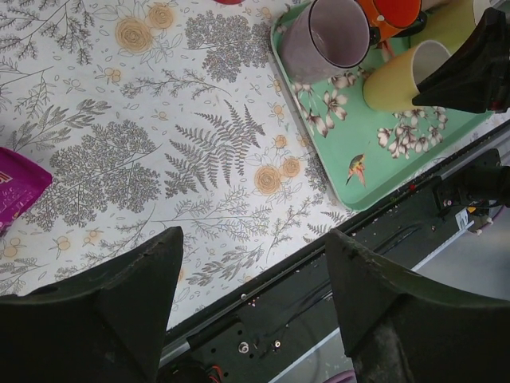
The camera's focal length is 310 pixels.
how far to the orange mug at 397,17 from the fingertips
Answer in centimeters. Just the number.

39

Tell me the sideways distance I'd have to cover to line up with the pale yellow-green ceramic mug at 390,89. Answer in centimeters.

right: 19

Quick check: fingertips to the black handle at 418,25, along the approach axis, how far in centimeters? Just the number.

38

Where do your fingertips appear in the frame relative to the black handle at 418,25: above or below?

below

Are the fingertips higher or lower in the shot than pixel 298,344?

higher

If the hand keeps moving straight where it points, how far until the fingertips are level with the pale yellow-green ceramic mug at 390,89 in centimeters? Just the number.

31

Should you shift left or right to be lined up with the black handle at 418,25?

right

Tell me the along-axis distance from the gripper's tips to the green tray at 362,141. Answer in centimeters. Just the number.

30

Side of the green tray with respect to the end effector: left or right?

right

